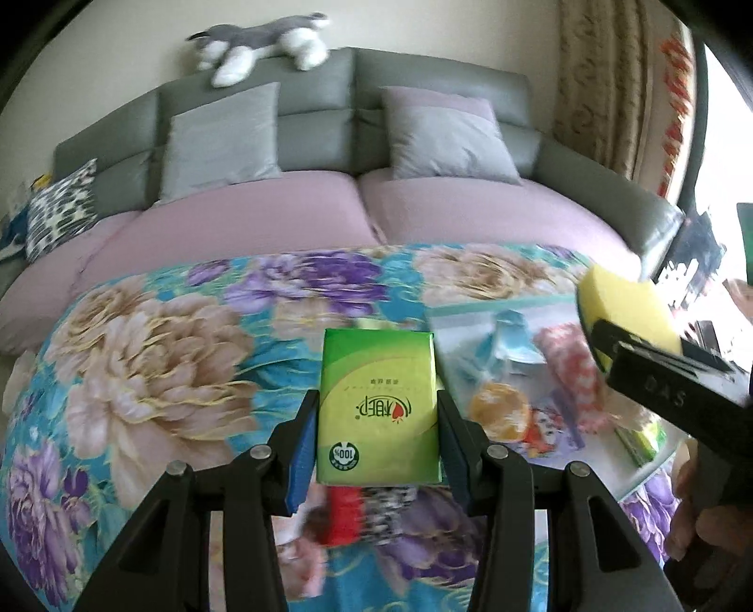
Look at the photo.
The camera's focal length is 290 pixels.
In this image, is the green tissue pack narrower than 30 mm? True or false?
False
In this image, which is closer: the pink patterned cloth @ column 572, row 372 or the floral cloth @ column 156, row 339?
The pink patterned cloth
Straight-line distance, the floral cloth @ column 156, row 339 to the pink patterned cloth @ column 572, row 372?
Roughly 450 mm
